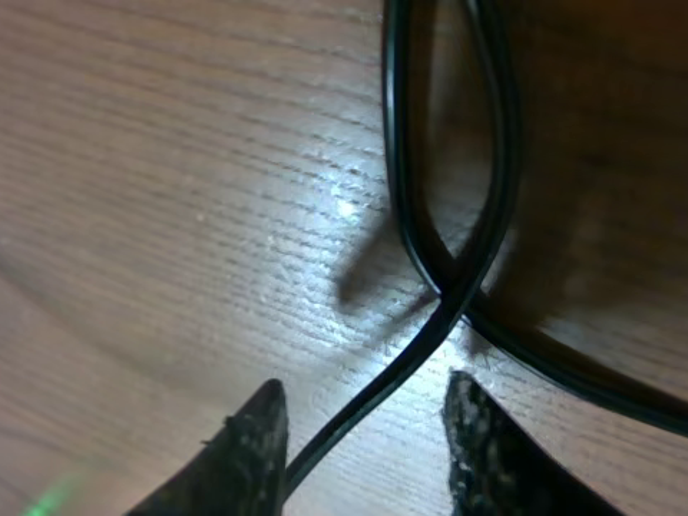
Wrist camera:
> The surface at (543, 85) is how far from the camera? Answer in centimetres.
approx. 7.4 centimetres
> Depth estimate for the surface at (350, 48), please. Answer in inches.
approx. 3.2 inches
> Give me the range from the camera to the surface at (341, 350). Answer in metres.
approx. 0.116 metres
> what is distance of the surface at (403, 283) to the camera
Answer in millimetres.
approx. 100 millimetres
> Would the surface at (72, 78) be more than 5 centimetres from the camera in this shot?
yes
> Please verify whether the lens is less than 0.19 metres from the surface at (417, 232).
yes
